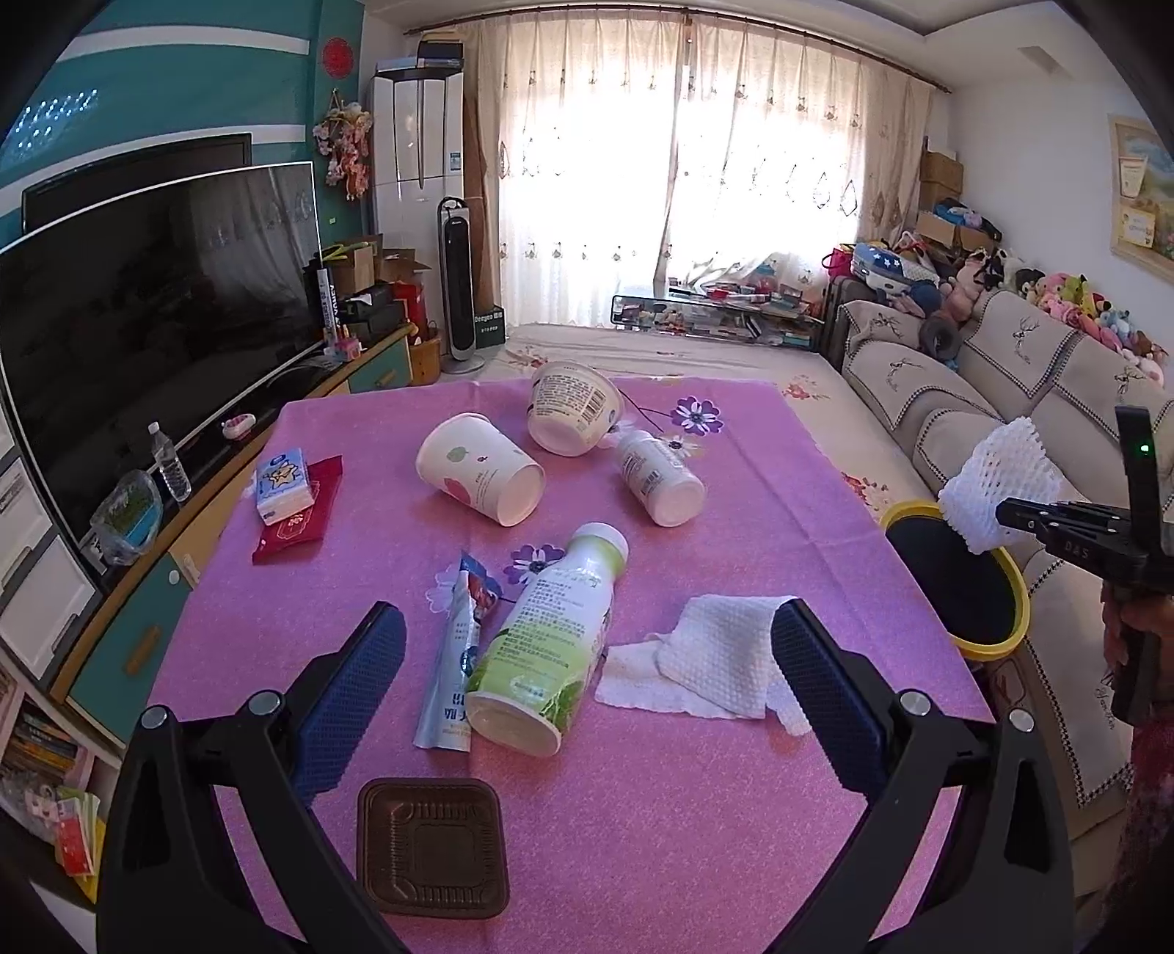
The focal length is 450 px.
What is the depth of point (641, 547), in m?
0.336
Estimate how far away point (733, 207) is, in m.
2.309
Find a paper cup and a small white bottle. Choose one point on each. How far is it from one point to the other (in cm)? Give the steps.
Paper cup: at (467, 459), depth ≈ 33.3 cm
Small white bottle: at (670, 492), depth ≈ 33.3 cm
Gap in the image plane ≈ 15.4 cm
Depth gap = 33.3 - 33.3 = 0.0 cm
Straight-line distance = √(gap in the image plane² + depth gap²) = √(15.4² + 0.0²) = 15.4 cm
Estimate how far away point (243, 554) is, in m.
0.305
